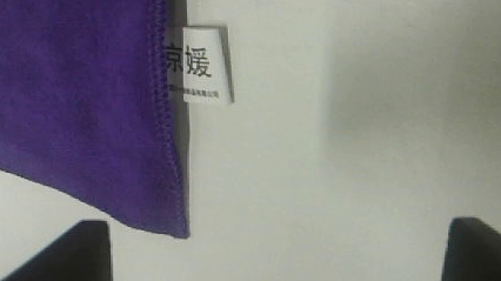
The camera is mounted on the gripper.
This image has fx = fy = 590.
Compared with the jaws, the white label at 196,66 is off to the left.
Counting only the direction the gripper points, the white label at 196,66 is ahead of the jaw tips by 0.077 metres.
